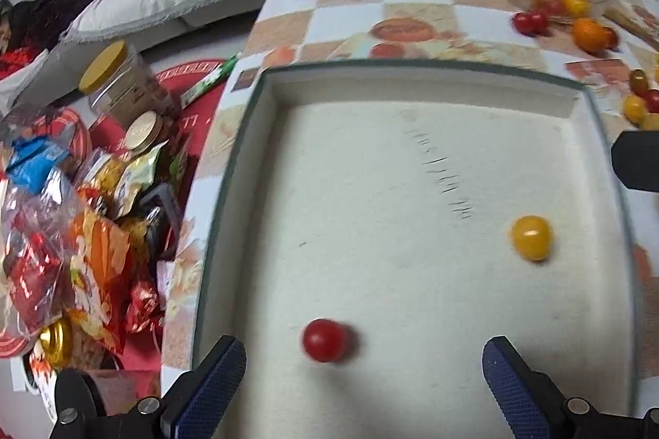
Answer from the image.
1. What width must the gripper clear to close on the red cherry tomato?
About 0.8 inches.
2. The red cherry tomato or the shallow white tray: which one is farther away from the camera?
The shallow white tray.
